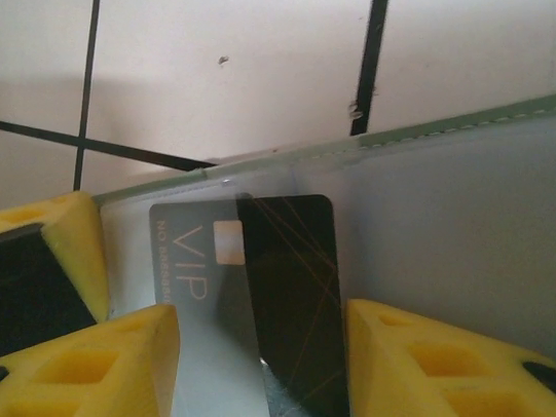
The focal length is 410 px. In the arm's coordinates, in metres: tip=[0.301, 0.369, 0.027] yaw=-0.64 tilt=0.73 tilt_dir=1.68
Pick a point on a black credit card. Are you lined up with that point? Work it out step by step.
Black credit card: pixel (287, 273)
Going straight down, the gripper lands at: (278, 313)
Offset right in the image ≈ 0.003 m
Offset up in the image ≈ 0.011 m
Image right, in the arm's axes = (cos(yaw), sin(yaw)) = (cos(-0.64), sin(-0.64)) = (0.802, -0.597)
Image up, in the arm's axes = (-sin(yaw), cos(yaw)) = (0.597, 0.802)
Move = offset right × image right + offset up × image up = 0.003 × (0.802, -0.597) + 0.011 × (0.597, 0.802) = (0.009, 0.007) m
Target = tip + move = (0.301, 0.369) + (0.009, 0.007) = (0.310, 0.376) m
Length of the move = √(0.009² + 0.007²) = 0.011 m
Lined up (within 0.02 m)? 0.011 < 0.02, so yes
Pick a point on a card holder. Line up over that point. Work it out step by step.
Card holder: pixel (456, 201)
Going straight down, the gripper lands at: (278, 313)
Offset right in the image ≈ 0.040 m
Offset up in the image ≈ 0.028 m
Image right, in the arm's axes = (cos(yaw), sin(yaw)) = (cos(-0.64), sin(-0.64)) = (0.802, -0.597)
Image up, in the arm's axes = (-sin(yaw), cos(yaw)) = (0.597, 0.802)
Move = offset right × image right + offset up × image up = 0.040 × (0.802, -0.597) + 0.028 × (0.597, 0.802) = (0.049, -0.001) m
Target = tip + move = (0.301, 0.369) + (0.049, -0.001) = (0.350, 0.368) m
Length of the move = √(0.049² + (-0.001)²) = 0.049 m
Lined up already (within 0.02 m)? 0.049 ≥ 0.02, so no
